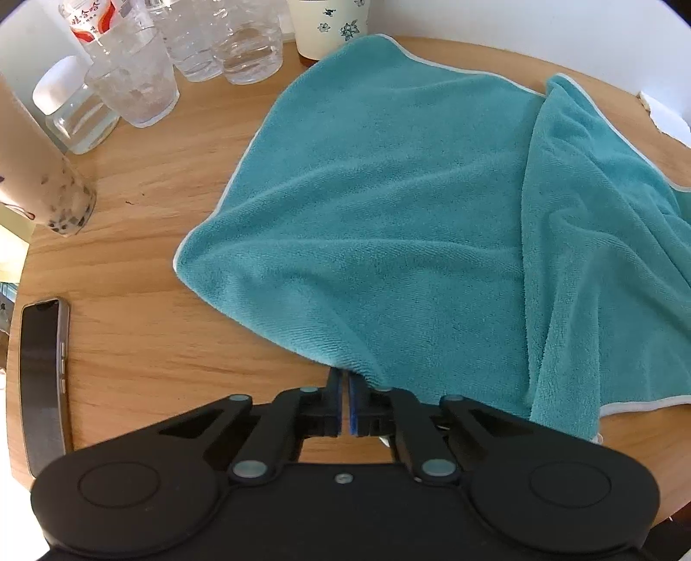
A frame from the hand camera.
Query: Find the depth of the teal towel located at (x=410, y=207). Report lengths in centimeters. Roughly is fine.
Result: 20 cm
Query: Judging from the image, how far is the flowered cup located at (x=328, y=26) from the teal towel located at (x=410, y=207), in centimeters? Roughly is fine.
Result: 17 cm
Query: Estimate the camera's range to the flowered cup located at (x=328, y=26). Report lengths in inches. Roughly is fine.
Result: 8 in
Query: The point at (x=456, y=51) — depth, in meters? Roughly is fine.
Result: 0.25 m
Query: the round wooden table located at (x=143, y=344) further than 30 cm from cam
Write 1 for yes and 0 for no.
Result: 0
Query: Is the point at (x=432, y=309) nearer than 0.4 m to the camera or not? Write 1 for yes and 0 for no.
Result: 1
